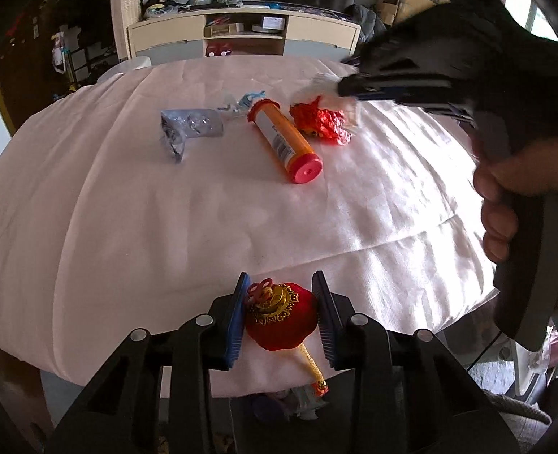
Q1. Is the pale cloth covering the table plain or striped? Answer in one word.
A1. Plain

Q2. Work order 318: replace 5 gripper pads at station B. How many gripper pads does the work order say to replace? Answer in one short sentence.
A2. The work order says to replace 5 gripper pads.

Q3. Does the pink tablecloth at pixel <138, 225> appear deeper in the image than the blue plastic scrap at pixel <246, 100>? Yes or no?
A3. no

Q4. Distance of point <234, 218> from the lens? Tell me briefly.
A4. Measured from the camera, point <234, 218> is 15.4 cm away.

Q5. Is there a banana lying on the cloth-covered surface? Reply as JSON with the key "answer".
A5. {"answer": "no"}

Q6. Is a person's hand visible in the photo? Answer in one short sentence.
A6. Yes, part of a person's hand is visible at the right side.

